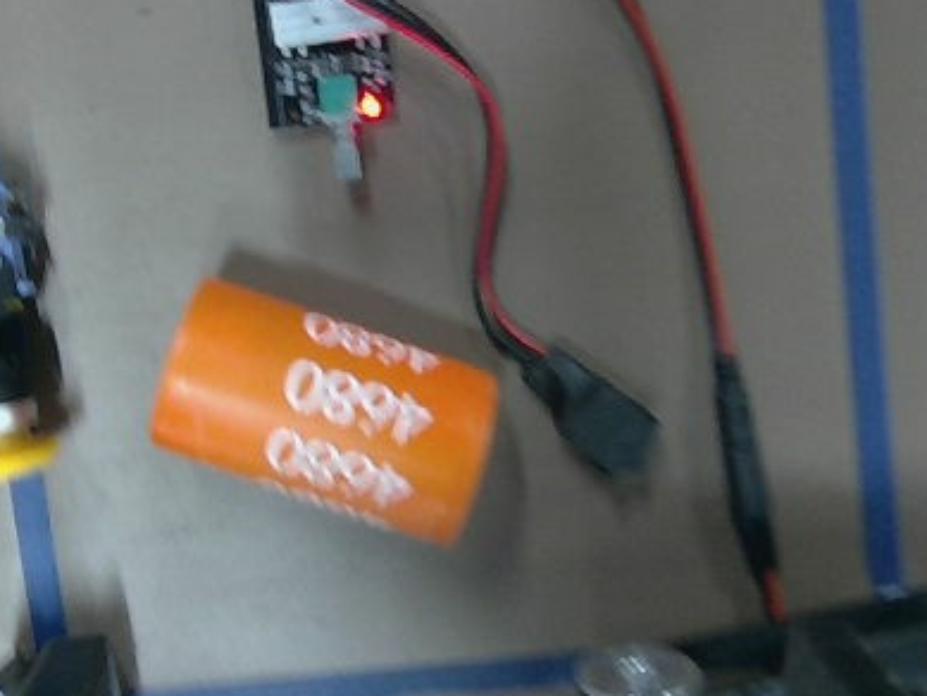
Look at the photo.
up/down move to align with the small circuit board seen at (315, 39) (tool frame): up 0.100 m
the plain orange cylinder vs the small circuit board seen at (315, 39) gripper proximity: the plain orange cylinder
